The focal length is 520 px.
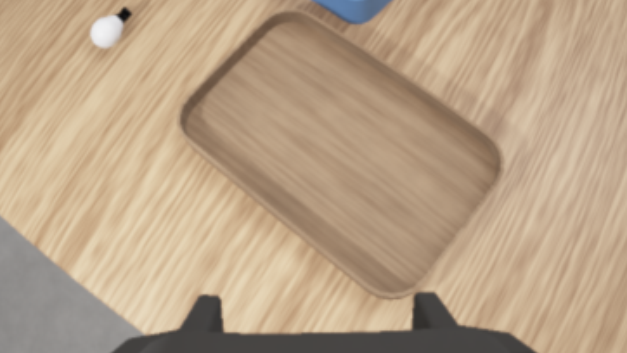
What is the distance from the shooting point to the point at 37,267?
1358 mm

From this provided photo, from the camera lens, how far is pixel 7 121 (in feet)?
1.57

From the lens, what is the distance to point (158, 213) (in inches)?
16.96

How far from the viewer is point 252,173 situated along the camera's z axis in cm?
43.3

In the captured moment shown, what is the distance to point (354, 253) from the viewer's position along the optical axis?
0.40 m

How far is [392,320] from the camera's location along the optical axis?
38.7 cm

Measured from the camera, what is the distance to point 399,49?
0.47 meters

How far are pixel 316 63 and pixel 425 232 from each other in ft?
0.60

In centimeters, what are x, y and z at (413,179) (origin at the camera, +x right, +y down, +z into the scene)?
(8.2, 0.2, 42.0)

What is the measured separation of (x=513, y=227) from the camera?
1.324 feet

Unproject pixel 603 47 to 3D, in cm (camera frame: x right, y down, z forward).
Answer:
(29.2, -13.4, 45.4)
